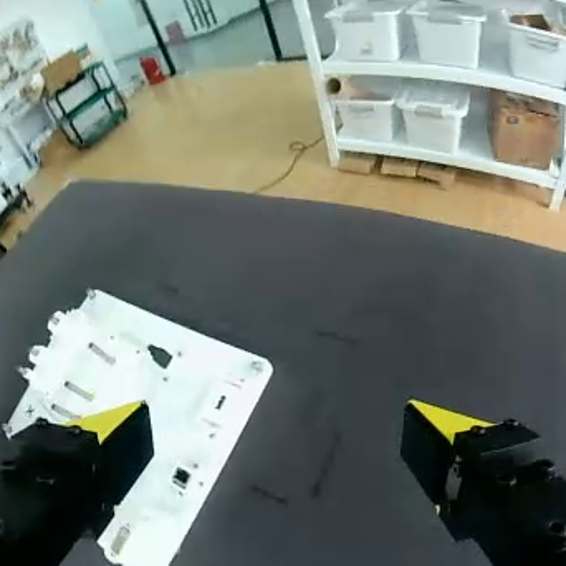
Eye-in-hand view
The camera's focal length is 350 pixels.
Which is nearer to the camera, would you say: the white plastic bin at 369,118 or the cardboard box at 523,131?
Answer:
The cardboard box.
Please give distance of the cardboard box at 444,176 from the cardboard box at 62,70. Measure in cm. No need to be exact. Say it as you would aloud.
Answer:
Three hundred forty-nine centimetres.
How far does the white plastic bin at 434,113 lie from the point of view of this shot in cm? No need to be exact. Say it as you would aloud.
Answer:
One hundred seventeen centimetres.
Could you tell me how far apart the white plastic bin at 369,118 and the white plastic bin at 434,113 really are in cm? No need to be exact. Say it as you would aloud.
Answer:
Twenty-nine centimetres.
